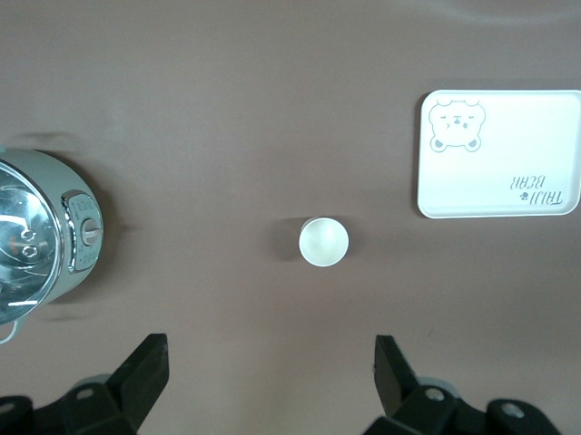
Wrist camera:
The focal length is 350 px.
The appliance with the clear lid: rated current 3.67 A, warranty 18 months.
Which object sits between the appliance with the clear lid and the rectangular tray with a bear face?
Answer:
The small round white object
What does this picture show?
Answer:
A pale green appliance with a clear lid, a small round white object and a white tray with a bear drawing lie on a plain greyish surface, with two black gripper fingers at the bottom edge.
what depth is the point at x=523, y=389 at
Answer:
27.9 inches
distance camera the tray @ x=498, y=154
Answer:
24.6 inches
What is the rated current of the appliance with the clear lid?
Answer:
3.67 A
